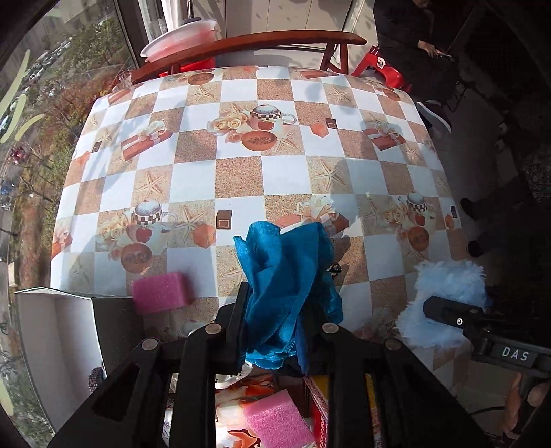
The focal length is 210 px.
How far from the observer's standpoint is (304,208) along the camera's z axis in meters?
0.276

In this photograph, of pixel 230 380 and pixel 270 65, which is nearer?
pixel 230 380

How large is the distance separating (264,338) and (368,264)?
0.730 ft

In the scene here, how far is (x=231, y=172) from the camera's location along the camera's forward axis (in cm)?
28.1

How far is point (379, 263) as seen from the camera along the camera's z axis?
0.266 m

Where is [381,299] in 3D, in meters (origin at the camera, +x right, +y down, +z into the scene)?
(0.154, 0.088, 0.253)

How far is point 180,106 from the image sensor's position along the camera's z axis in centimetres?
30.3

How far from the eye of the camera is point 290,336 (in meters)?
0.095

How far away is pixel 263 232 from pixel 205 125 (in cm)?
27.9

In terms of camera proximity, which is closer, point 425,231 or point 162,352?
point 162,352

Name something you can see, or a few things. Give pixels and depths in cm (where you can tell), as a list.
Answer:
- checked tablecloth (241, 179): 27.9 cm
- teal blue scrunchie (288, 276): 9.5 cm
- wooden chair (248, 45)
- white box (59, 341)
- pink sponge (160, 293): 21.4 cm

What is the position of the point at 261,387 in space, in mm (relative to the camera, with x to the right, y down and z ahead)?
(-9, 163, 183)

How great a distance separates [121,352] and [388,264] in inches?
13.84

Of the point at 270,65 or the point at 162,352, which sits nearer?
the point at 162,352

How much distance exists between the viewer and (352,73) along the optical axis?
1.167 m

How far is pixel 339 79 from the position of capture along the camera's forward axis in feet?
1.125

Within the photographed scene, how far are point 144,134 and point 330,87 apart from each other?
36.2cm

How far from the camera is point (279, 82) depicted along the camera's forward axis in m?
0.326
